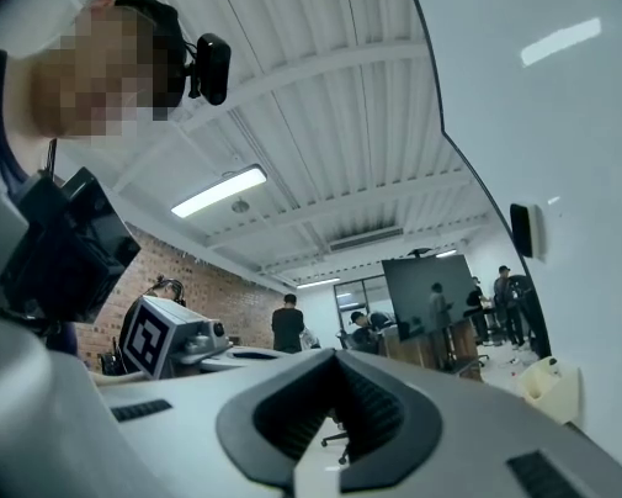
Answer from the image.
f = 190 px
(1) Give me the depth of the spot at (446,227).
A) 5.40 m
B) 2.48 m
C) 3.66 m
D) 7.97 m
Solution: C
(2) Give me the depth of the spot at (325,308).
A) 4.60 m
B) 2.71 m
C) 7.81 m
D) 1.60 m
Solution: A
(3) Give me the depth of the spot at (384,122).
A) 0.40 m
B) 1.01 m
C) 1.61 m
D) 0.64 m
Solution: C
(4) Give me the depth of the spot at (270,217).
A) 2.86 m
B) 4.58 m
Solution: A
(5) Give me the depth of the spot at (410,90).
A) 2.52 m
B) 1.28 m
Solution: B
